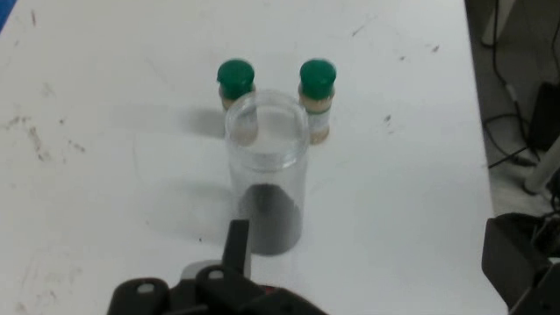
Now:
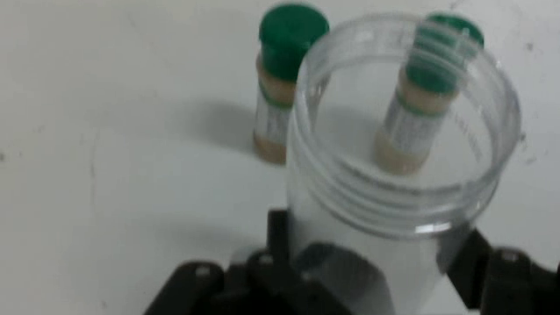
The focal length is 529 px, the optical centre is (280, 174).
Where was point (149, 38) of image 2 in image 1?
[160, 72]
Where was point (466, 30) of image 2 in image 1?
[327, 68]
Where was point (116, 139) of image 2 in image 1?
[146, 136]
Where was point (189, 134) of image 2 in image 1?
[188, 131]
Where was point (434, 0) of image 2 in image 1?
[343, 30]
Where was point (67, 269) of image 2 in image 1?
[127, 209]
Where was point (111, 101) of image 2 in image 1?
[141, 114]
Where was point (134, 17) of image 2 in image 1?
[150, 59]
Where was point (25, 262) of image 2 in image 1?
[104, 207]
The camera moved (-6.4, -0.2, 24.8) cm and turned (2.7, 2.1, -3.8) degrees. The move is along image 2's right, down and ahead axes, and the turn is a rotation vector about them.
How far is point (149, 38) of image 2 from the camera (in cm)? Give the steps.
In image 1: (160, 72)
Lens distortion: small
With the camera's turn undone = (160, 72) rotated by (-2.7, -2.1, 3.8) degrees = (147, 89)
Disparity in y = 89 − 38 = 51 px
Pixels from centre = 89 − 174 = -85 px
Depth = (focal length × move down − pixels from centre × move ahead) ÷ disparity = (529 × (-0.2) − (-85) × 24.8) ÷ 51 = (-105.8 − (-2108)) ÷ 51 = 2002.2 ÷ 51 = 39.3 cm
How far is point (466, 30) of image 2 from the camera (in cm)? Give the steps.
In image 1: (327, 68)
Lens distortion: small
With the camera's turn undone = (327, 68) rotated by (-2.7, -2.1, 3.8) degrees = (313, 97)
Disparity in x = 313 − 466 = -153 px
Pixels from centre = 313 − 280 = 33 px
Depth = (focal length × move right − pixels from centre × move ahead) ÷ disparity = (529 × (-6.4) − 33 × 24.8) ÷ (-153) = (-3385.6 − 818.4) ÷ (-153) = -4204 ÷ (-153) = 27.5 cm
